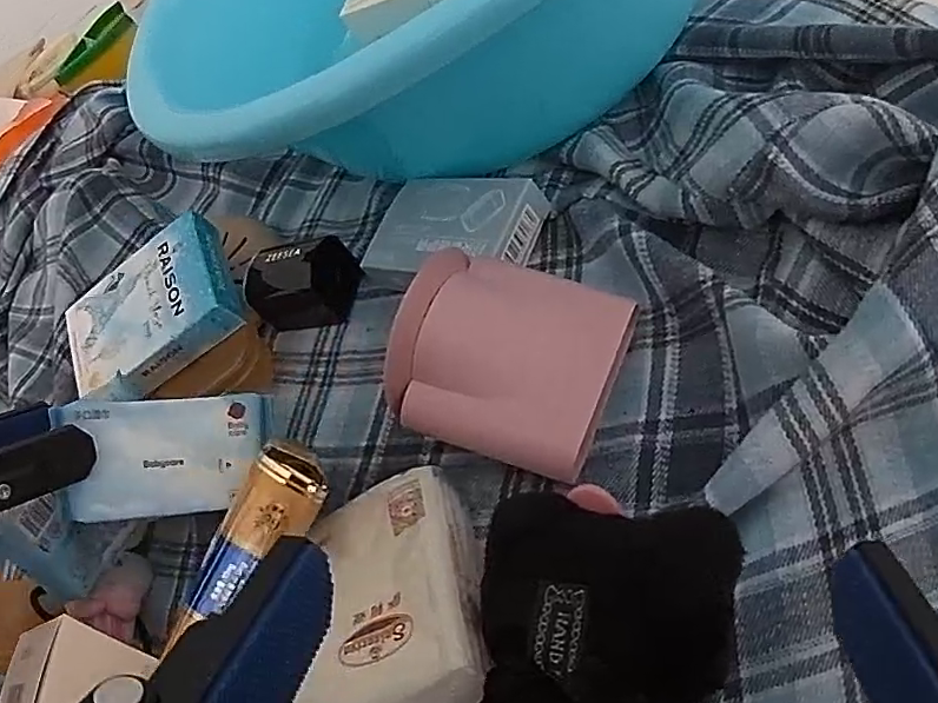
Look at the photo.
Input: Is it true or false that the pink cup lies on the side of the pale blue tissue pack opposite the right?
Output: false
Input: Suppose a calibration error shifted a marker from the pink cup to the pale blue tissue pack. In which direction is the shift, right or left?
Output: left
